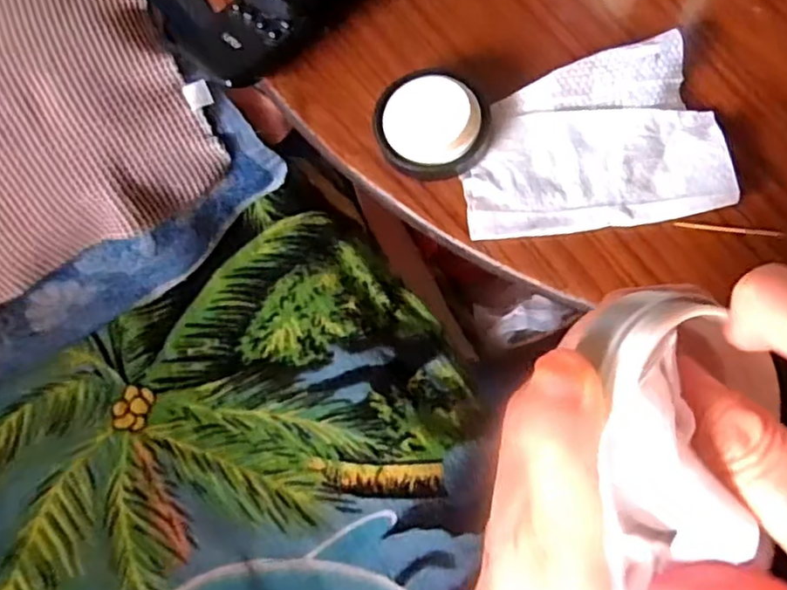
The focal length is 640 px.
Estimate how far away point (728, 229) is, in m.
0.349
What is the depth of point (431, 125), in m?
0.349
